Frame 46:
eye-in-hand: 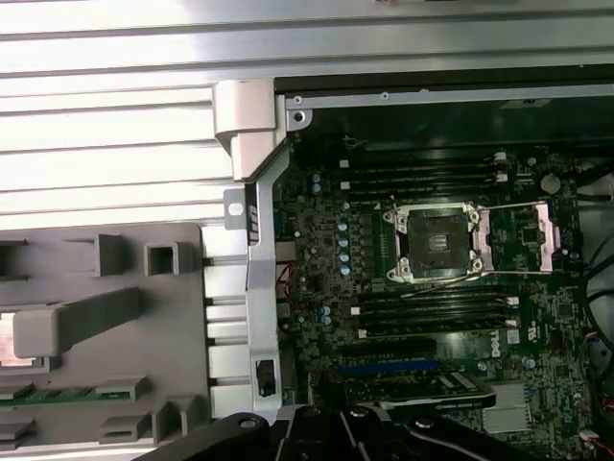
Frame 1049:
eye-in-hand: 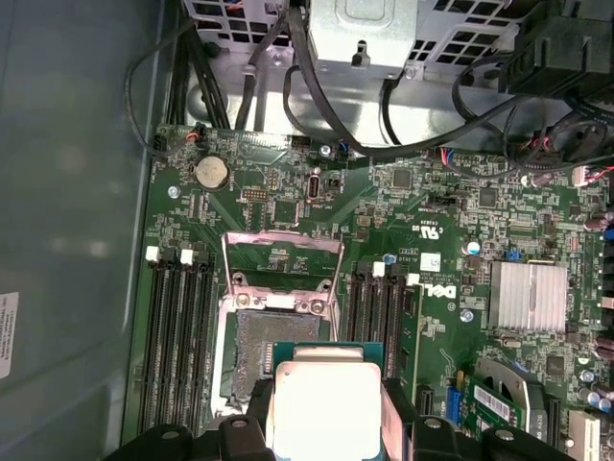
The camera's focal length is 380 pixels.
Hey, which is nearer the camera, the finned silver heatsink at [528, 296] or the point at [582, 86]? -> Looks like the point at [582, 86].
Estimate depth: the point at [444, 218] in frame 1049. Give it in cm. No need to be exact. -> Estimated at 25 centimetres.
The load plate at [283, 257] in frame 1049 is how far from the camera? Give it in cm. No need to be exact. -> Roughly 24 centimetres.
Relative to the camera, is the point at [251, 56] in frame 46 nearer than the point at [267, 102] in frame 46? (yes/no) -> No
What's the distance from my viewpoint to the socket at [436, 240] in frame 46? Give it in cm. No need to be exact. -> Depth: 36 centimetres.
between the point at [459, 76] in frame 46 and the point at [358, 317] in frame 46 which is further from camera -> My answer is the point at [358, 317] in frame 46.
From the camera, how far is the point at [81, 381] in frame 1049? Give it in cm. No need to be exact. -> About 19 centimetres from the camera.
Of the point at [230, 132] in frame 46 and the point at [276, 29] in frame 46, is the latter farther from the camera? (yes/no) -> Yes
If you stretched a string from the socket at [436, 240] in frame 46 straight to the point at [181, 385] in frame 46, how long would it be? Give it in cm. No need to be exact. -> Roughly 28 centimetres in a straight line.
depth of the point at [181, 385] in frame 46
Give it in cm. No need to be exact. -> Roughly 37 centimetres from the viewpoint.
